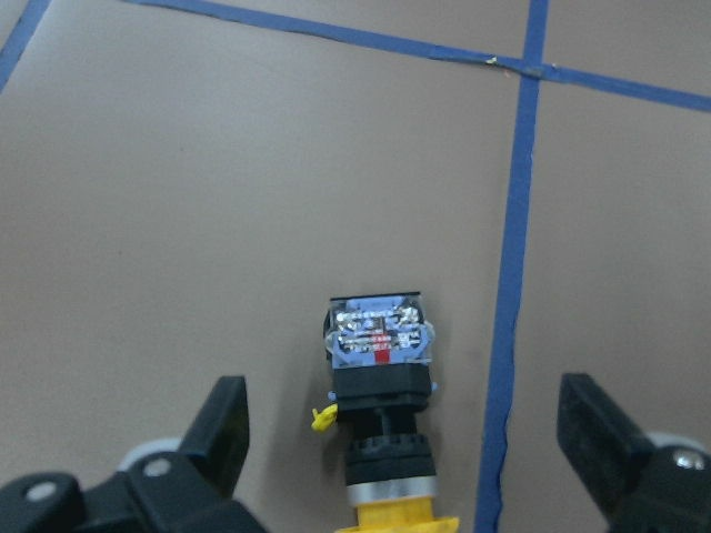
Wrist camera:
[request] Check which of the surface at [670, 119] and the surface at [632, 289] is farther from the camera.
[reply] That's the surface at [670, 119].
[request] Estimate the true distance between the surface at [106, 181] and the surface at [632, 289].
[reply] Roughly 9.0 inches in a straight line.
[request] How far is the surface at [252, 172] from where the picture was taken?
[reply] The surface at [252, 172] sits about 9.0 inches away.
